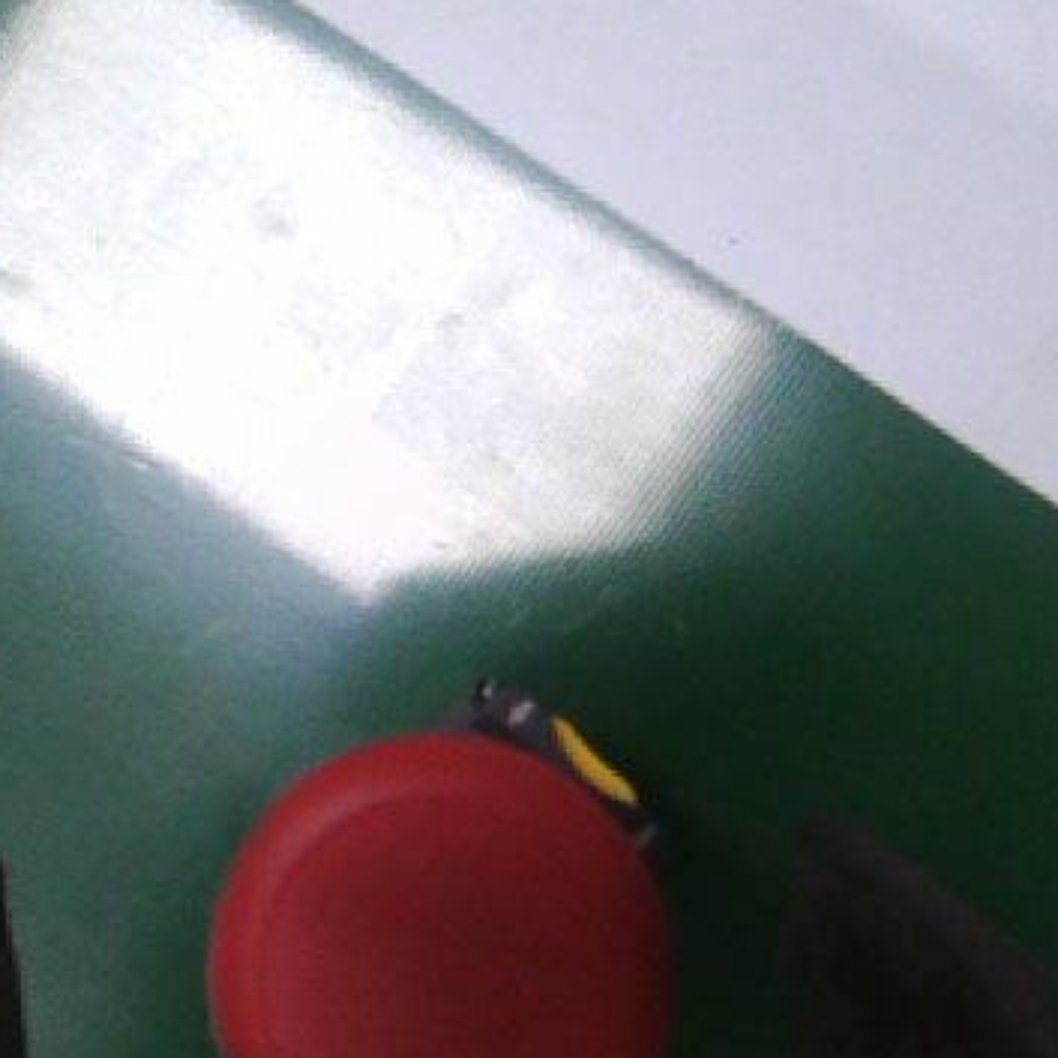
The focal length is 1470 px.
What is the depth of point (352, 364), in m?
0.200
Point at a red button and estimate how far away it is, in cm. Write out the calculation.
Location: (439, 945)
Edge pixels: (211, 978), (669, 978)
Apparent span = 669 - 211 = 458 px
Real span ~ 4.3 cm
Distance = focal length * real span / apparent span = 1470 * 4.3 / 458 = 13.8 cm
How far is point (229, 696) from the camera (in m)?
0.199
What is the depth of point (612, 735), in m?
0.194
